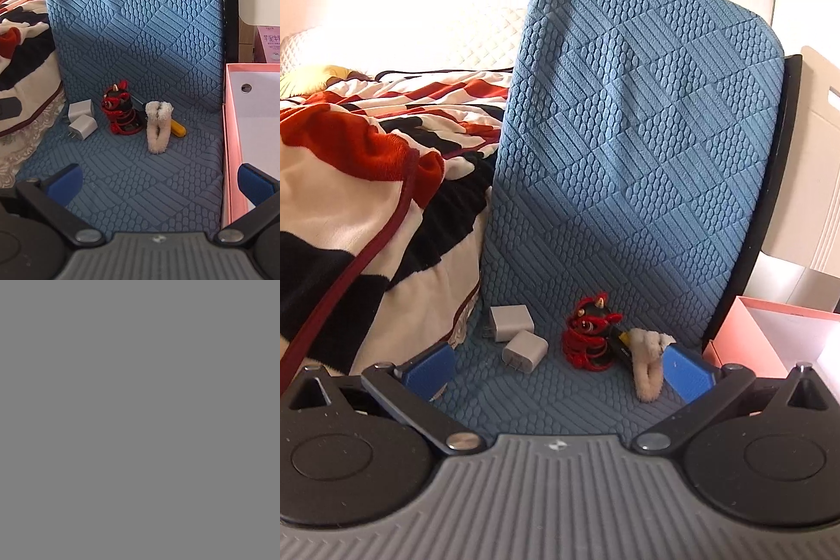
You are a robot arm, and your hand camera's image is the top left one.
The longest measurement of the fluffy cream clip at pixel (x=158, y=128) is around 8.8 centimetres.
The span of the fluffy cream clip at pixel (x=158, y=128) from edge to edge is 4.2 centimetres.
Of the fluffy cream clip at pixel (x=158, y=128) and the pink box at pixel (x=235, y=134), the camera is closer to the pink box.
